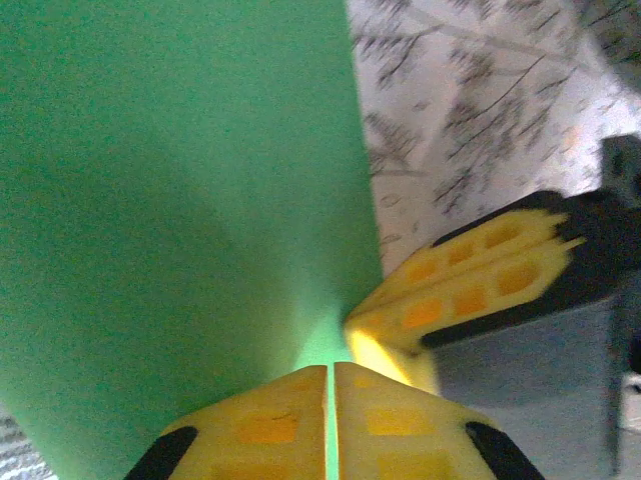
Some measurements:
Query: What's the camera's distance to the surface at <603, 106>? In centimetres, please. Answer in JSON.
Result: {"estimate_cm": 15.5}
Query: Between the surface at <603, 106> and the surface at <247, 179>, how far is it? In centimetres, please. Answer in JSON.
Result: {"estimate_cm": 15.1}
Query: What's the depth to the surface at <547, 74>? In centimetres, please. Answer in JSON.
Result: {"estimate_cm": 13.3}
